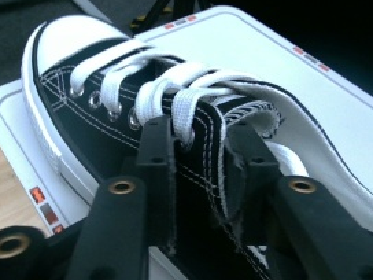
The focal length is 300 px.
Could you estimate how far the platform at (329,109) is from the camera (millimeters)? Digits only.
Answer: 231
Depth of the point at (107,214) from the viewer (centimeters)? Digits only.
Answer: 6.7
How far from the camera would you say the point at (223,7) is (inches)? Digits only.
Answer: 11.8
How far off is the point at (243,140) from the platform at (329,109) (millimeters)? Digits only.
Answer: 163
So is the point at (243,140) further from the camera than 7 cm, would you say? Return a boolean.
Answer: true
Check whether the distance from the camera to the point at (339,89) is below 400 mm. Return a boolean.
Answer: true
